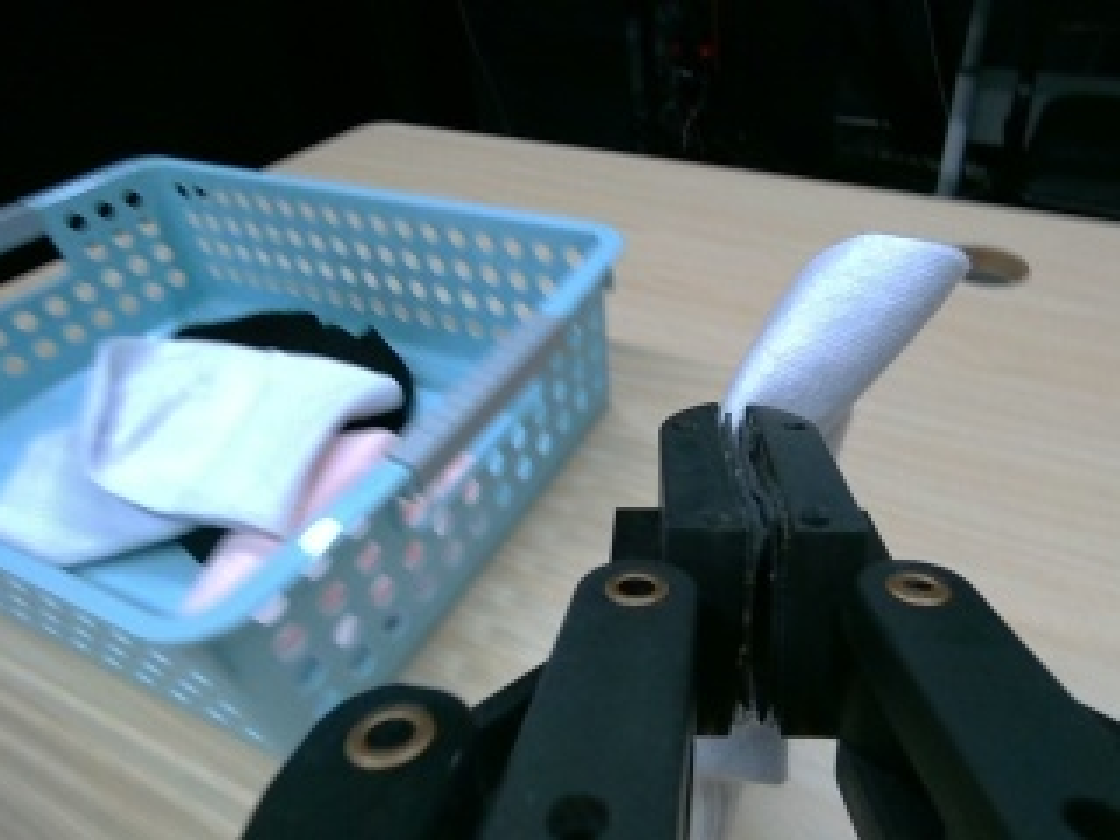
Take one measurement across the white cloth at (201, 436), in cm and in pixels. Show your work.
Actual span: about 15.6 cm
Endpoints: (21, 462), (392, 409)
Span in the image = sqrt((392 - 21)^2 + (462 - 409)^2) = 375 px
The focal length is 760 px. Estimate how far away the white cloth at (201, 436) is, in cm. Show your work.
Depth = focal length * actual span / span in the image = 760 * 15.6 / 375 = 31.6 cm
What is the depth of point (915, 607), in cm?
6.7
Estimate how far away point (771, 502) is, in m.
0.085
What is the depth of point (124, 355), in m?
0.306
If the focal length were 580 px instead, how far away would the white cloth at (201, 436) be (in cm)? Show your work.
Depth = focal length * actual span / span in the image = 580 * 15.6 / 375 = 24.1 cm
